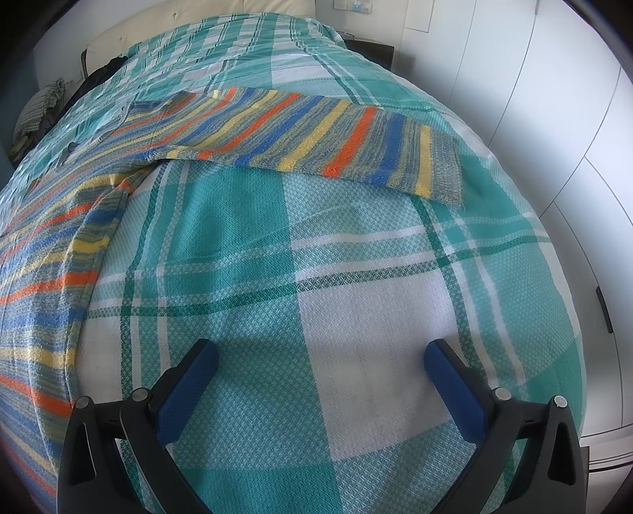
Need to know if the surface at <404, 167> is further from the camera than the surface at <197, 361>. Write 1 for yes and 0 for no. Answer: 1
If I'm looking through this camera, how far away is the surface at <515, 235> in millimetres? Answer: around 123 millimetres
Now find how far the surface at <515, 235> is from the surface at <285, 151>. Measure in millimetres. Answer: around 167 millimetres
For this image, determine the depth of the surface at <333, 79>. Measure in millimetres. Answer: around 225 millimetres
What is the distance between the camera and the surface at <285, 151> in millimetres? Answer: around 149 millimetres
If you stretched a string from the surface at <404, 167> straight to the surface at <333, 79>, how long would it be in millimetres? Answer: around 183 millimetres
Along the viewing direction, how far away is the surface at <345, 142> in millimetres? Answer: around 155 millimetres
